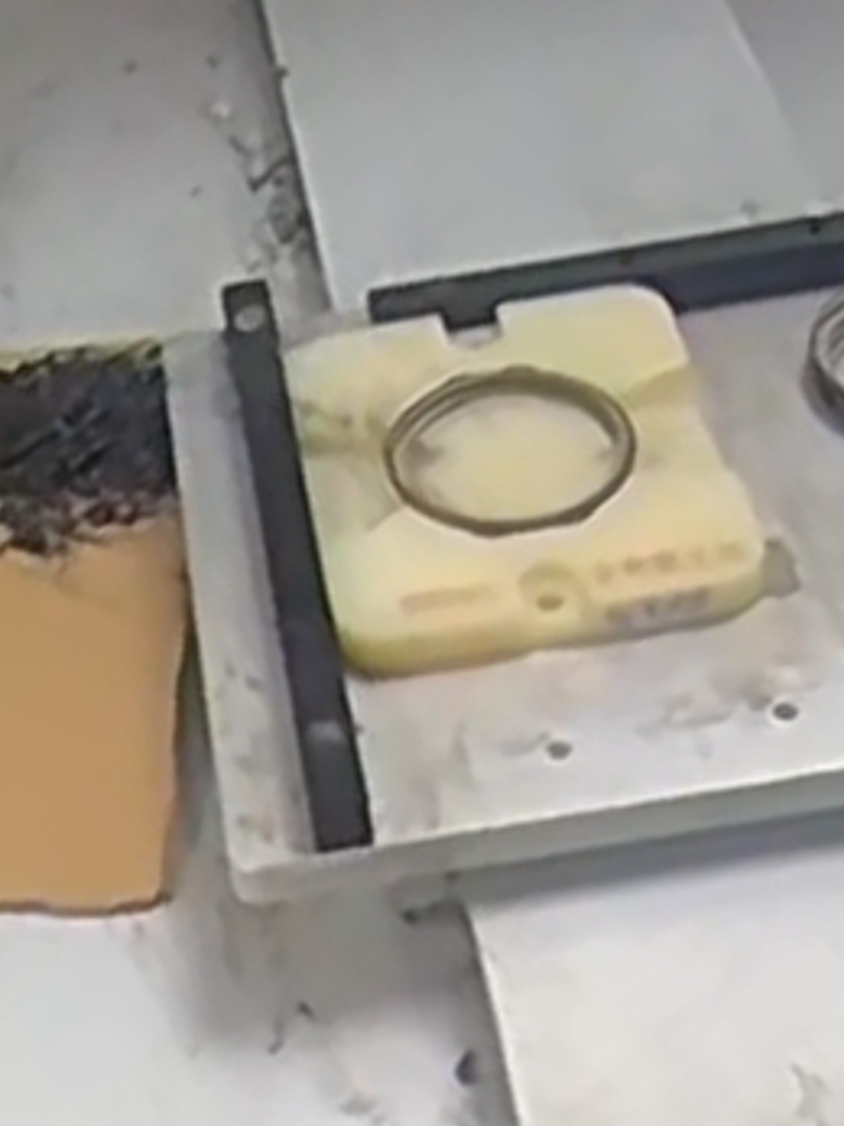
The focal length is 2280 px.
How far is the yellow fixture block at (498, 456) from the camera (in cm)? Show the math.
Edge pixels: (318, 554), (741, 479)
Real span ≈ 8.2 cm
Span in the image = sqrt((741 - 318)^2 + (554 - 479)^2) = 430 px
Depth = focal length * real span / span in the image = 2280 * 8.2 / 430 = 43.5 cm
